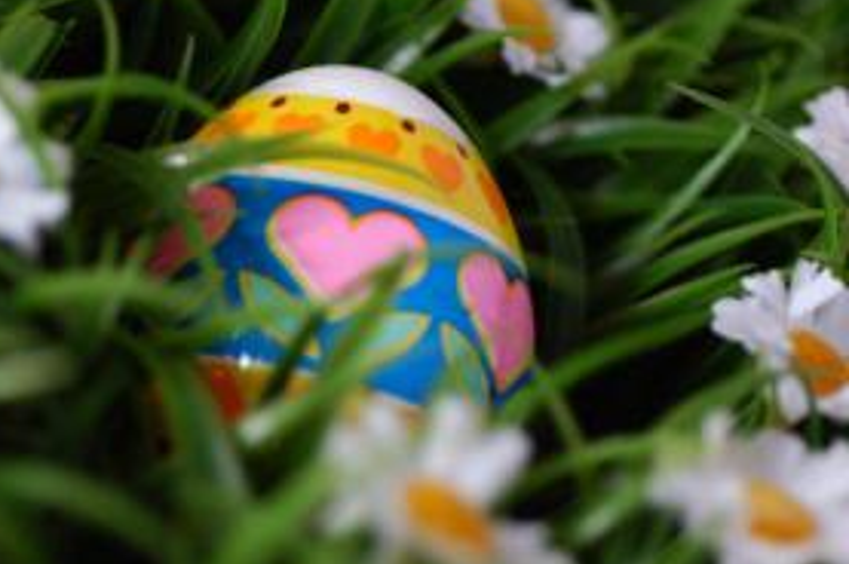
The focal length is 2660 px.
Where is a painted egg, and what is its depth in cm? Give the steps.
Location: (360, 237)
Edges: (197, 136), (531, 357)
Apparent span = √((531 - 197)² + (357 - 136)²) = 400 px
True span ≈ 4.9 cm
Distance = focal length · true span / apparent span = 2660 · 4.9 / 400 = 32.6 cm
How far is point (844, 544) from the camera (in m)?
0.296
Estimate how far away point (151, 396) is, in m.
0.313
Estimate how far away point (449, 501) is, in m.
0.272
